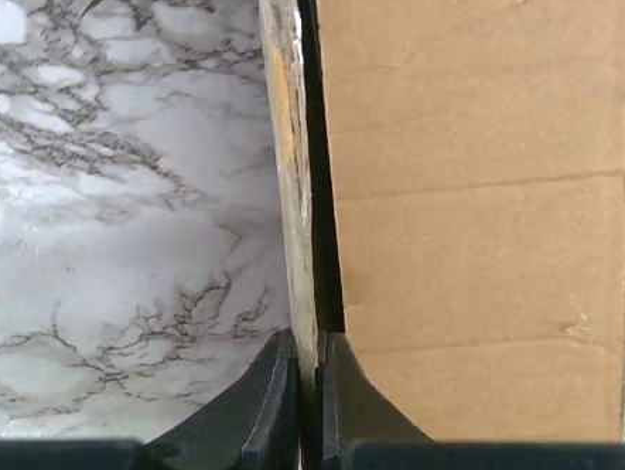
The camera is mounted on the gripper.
Question: In this photo, does pixel (160, 360) lie less than 15cm from the point the shot was taken from?
Answer: Nope.

Question: What's the distance to pixel (399, 251) from the camera position in centimetres? Answer in a sentence.
Answer: It's about 17.0cm away.

Question: Find the depth of pixel (547, 166). Measure in centimetres. Answer in a sentence.
Answer: That's 16.6cm.

Question: How far apart are pixel (142, 70) and pixel (30, 105) in real space, point to point in centimetres? Answer in a sentence.
Answer: The distance is about 5.8cm.

Question: Camera distance of pixel (30, 105) in centimetres? Tell me briefly.
Answer: 27.3cm from the camera.

Question: Pixel (399, 251) from pixel (547, 166), distance in centimetres? Answer in a sentence.
Answer: The distance is about 5.2cm.

Question: Give me the direct distance from pixel (84, 412) to pixel (160, 360). Measure in centimetres. Answer in a sentence.
Answer: The distance is about 4.6cm.

